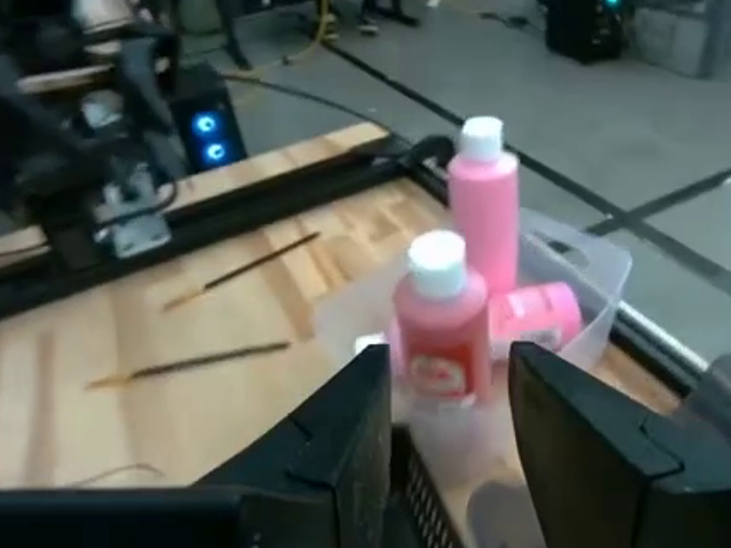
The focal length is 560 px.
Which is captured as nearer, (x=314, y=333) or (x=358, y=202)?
(x=314, y=333)

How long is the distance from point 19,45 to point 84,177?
170mm

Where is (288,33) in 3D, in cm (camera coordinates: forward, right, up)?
(455.2, -60.9, 193.1)

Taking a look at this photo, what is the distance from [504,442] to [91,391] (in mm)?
334

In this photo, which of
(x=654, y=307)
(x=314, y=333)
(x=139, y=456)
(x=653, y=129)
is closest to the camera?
(x=139, y=456)

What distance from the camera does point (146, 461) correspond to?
16.08 inches

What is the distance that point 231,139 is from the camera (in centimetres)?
223.7

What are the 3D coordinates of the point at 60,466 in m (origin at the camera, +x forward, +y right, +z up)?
(0.416, -0.219, -0.139)

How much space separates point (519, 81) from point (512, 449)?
10.685 feet

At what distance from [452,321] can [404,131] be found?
2685 mm

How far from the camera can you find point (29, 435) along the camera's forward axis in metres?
0.44

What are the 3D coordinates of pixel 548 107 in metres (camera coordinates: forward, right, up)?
(2.910, 0.976, 0.887)

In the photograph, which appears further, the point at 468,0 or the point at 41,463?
the point at 468,0

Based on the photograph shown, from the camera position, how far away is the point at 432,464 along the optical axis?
338mm

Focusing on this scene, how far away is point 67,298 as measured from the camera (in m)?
0.58

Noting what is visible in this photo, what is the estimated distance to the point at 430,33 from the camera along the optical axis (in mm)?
4260

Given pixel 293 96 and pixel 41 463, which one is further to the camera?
pixel 293 96

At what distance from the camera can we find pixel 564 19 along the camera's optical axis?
130.31 inches

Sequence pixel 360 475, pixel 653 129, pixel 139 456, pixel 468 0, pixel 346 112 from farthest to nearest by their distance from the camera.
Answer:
pixel 468 0 > pixel 346 112 > pixel 653 129 > pixel 139 456 > pixel 360 475

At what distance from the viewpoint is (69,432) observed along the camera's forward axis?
0.44 metres

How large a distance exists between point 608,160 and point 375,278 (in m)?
2.29

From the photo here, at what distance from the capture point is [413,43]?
411.3 cm

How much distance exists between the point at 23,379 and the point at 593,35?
3.46 meters
